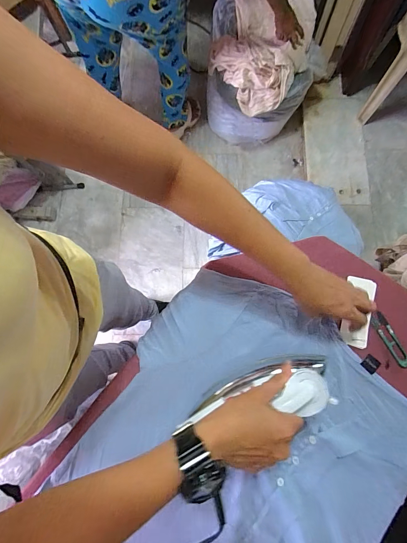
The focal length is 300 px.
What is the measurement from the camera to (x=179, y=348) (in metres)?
0.535

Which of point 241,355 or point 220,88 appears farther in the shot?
point 220,88

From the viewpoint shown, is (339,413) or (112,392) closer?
(339,413)

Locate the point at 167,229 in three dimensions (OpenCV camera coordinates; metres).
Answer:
(-0.166, -0.204, 1.469)

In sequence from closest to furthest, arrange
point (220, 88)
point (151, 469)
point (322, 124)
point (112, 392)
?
point (151, 469), point (112, 392), point (220, 88), point (322, 124)

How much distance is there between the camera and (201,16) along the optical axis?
1.657 metres

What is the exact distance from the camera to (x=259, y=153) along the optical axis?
4.973 feet

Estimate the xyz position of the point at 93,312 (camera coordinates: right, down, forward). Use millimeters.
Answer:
(-168, 62, 488)

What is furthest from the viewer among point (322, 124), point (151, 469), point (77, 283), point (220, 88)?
point (322, 124)

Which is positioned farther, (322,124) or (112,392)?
(322,124)

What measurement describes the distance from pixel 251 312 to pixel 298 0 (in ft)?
4.398

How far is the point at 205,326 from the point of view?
1.769ft

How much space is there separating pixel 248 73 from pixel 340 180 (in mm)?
658

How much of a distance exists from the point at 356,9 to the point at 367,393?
152.4cm

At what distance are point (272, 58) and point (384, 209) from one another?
0.836m

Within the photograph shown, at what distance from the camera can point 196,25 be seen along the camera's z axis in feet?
5.590

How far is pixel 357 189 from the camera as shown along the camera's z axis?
139.0 centimetres

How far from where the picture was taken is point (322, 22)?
1.129 metres

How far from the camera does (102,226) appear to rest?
58.22 inches

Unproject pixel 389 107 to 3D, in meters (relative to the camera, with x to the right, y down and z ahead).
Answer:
(0.982, -0.864, 1.485)

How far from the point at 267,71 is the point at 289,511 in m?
1.323

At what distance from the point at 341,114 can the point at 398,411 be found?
1.499 m

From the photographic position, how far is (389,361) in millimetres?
486
